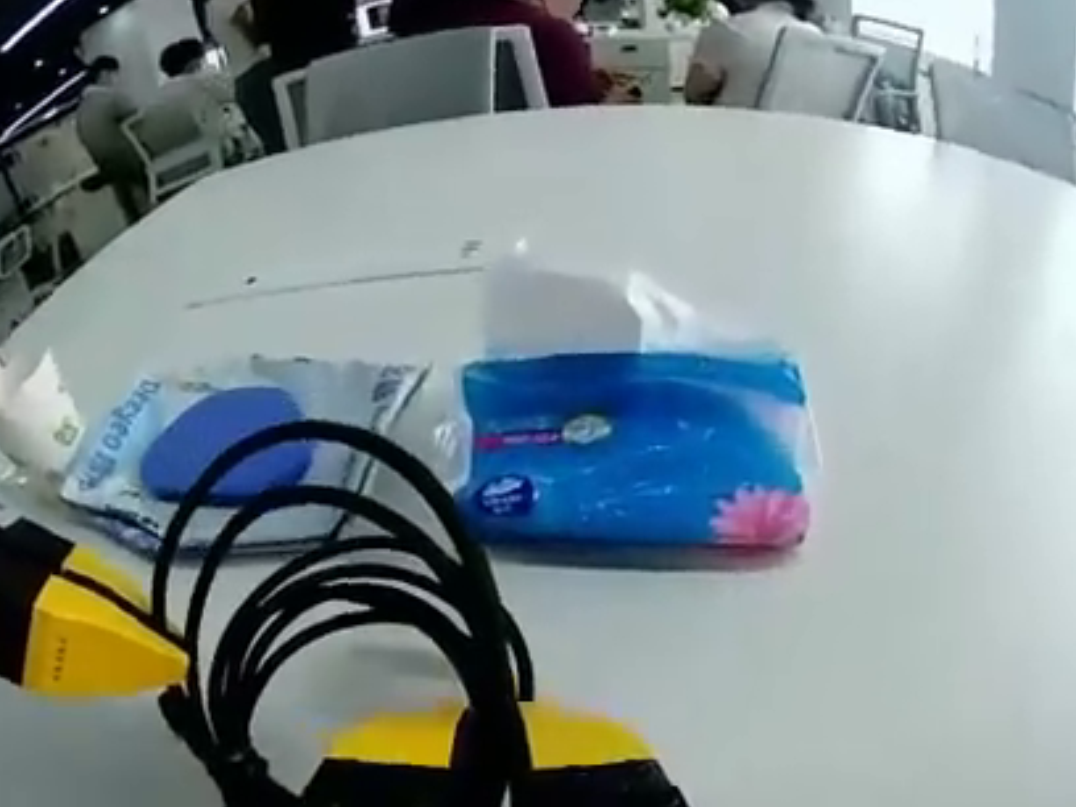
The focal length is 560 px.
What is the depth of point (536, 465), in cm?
20.9
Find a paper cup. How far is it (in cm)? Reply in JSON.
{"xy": [25, 410], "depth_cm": 24.7}
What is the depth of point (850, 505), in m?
0.200
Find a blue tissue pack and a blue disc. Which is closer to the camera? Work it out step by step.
Blue tissue pack: pixel (599, 447), depth ≈ 20.7 cm
Blue disc: pixel (230, 415), depth ≈ 28.7 cm
Depths: 20.7 < 28.7
Answer: blue tissue pack
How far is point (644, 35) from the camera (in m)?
2.213
